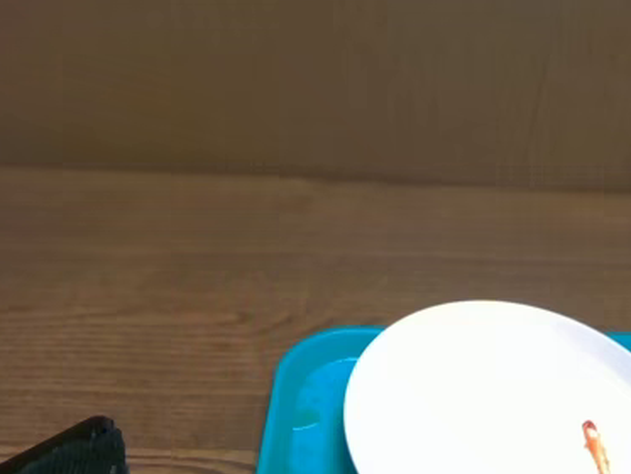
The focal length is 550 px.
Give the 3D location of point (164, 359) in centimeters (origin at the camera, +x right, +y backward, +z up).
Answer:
(-9.3, -36.0, -7.8)

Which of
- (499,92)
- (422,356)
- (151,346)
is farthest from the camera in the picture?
(499,92)

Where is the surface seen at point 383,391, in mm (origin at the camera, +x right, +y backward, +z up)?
(37, -296, -85)

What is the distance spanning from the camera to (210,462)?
29.0 centimetres

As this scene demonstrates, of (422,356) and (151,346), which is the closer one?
(422,356)

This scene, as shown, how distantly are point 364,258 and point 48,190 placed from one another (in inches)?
12.97

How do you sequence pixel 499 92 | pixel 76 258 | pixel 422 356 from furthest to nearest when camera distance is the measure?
1. pixel 499 92
2. pixel 76 258
3. pixel 422 356

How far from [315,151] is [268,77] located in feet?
0.296

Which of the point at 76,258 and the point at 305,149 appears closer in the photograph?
the point at 76,258

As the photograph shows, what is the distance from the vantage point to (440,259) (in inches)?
18.20

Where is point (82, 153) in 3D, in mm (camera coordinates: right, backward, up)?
(-247, -630, 89)

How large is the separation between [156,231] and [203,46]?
19.0cm

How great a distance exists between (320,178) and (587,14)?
1.036 ft

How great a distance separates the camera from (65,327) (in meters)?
0.391

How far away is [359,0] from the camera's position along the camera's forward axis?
52.1 centimetres

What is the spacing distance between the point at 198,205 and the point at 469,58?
30.3 centimetres

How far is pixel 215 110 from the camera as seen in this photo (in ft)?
1.938

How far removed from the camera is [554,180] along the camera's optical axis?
1.951 feet

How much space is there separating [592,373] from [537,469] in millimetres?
76

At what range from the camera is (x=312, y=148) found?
1.971ft

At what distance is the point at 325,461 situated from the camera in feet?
0.935

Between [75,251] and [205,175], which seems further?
[205,175]

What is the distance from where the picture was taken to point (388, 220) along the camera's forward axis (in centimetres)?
52.6
